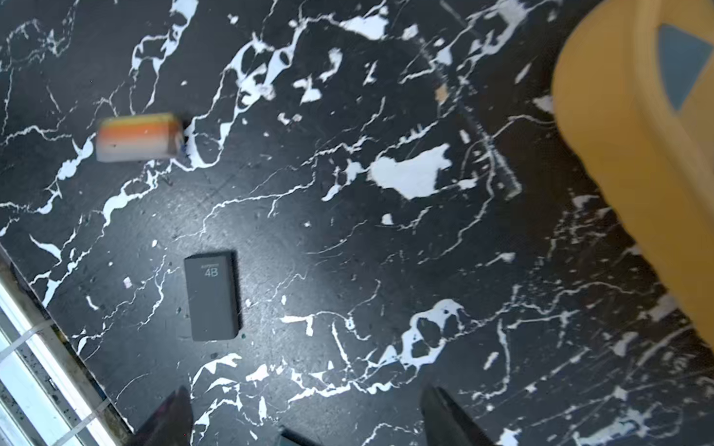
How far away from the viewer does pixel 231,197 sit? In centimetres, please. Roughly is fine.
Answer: 17
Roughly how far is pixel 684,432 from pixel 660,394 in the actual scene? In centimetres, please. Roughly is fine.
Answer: 2
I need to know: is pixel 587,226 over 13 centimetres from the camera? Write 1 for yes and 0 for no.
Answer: 1
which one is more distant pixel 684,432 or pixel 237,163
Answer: pixel 684,432
